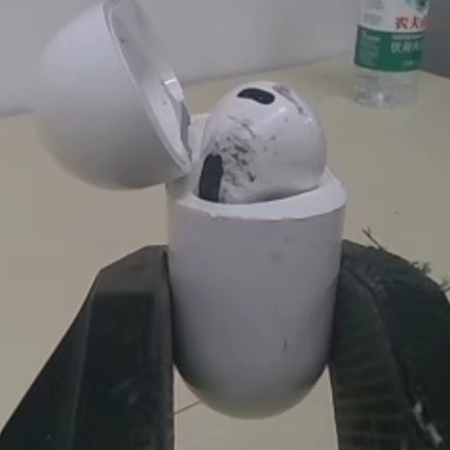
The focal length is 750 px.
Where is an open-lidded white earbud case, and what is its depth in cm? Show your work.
Pixel: (253, 188)
Edges: (105, 2), (322, 372)
Apparent span = √((322 − 105)² + (372 − 2)²) = 429 px
True span ≈ 4.8 cm
Depth = focal length × true span / apparent span = 750 × 4.8 / 429 = 8.4 cm
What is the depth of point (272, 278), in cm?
7.9
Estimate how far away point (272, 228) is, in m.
0.08
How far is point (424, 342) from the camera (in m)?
0.07
